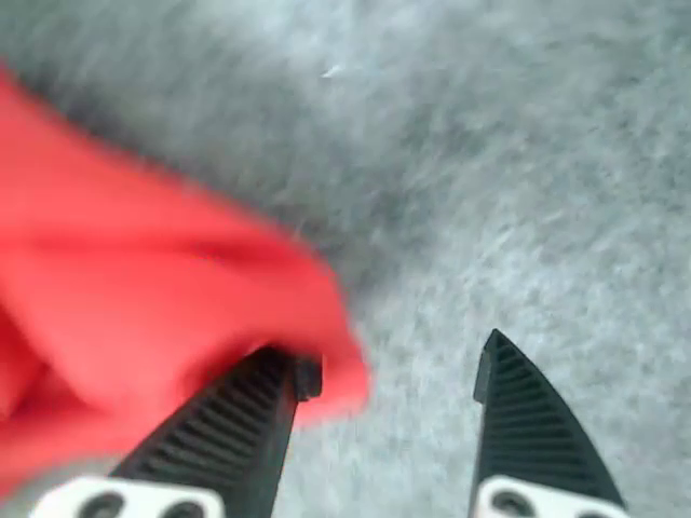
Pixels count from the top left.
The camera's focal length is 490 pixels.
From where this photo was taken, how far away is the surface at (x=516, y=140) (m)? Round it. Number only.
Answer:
0.14
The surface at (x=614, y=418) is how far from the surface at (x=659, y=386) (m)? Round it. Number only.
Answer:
0.02
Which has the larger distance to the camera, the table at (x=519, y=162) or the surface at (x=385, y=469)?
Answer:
surface at (x=385, y=469)
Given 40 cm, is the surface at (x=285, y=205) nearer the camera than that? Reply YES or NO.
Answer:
YES.
